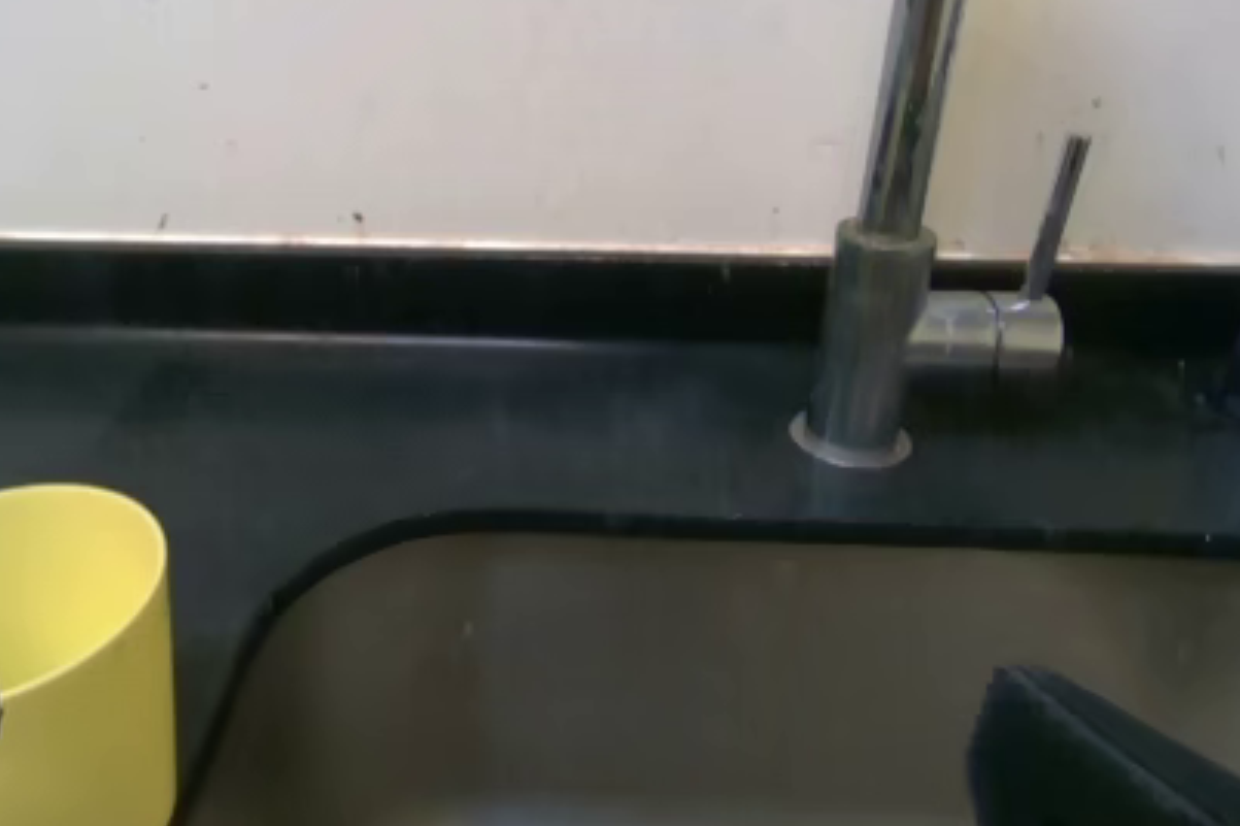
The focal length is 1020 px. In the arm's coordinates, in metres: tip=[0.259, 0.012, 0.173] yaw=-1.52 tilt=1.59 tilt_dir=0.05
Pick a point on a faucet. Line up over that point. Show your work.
Faucet: at (904, 177)
Where the gripper would land: below the image
Offset right in the image ≈ 0.162 m
Offset up in the image ≈ 0.325 m
Image right, in the arm's axes = (cos(yaw), sin(yaw)) = (cos(-1.52), sin(-1.52)) = (0.051, -0.999)
Image up, in the arm's axes = (-sin(yaw), cos(yaw)) = (0.999, 0.051)
Move = offset right · image right + offset up · image up = 0.162 · (0.051, -0.999) + 0.325 · (0.999, 0.051) = (0.333, -0.145) m
Goal = tip + move = (0.259, 0.012) + (0.333, -0.145) = (0.592, -0.133) m
Length of the move = √(0.333² + (-0.145)²) = 0.363 m
Already lined up (within 0.02 m)? 0.363 ≥ 0.02, so no
